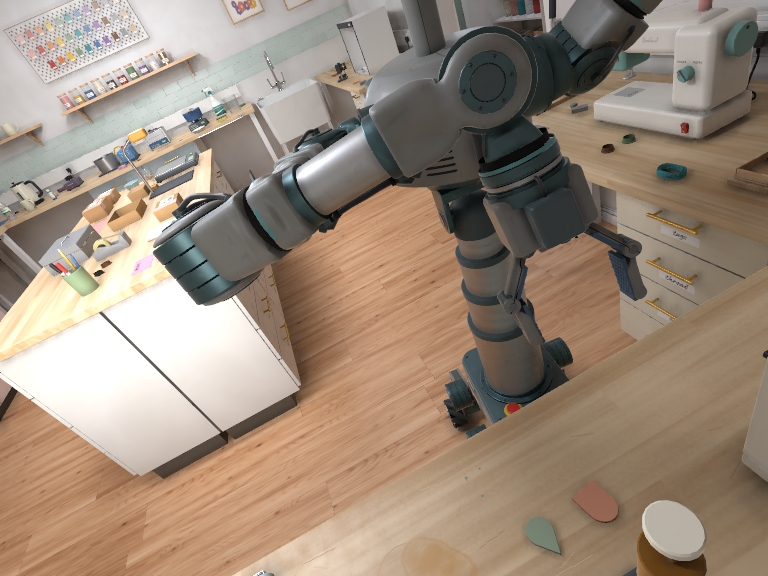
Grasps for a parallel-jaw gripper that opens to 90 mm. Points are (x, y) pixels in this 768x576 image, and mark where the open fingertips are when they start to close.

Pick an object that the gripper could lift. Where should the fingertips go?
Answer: [[622, 530], [725, 569]]

